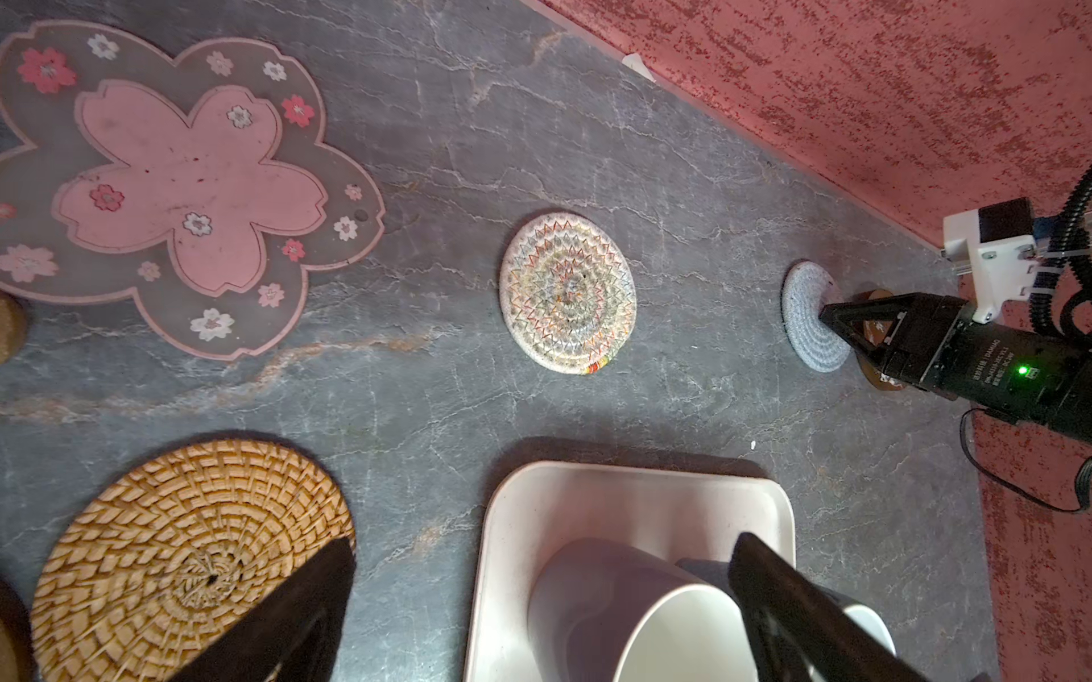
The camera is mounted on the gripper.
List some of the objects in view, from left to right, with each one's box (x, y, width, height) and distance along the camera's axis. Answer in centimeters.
- pink flower-shaped mat: [0, 21, 384, 339], 18.4 cm
- brown wooden round object: [31, 440, 323, 242], 16.0 cm
- white rectangular tray: [464, 461, 331, 221], 23.5 cm
- multicolored round woven coaster: [499, 213, 137, 161], 26.2 cm

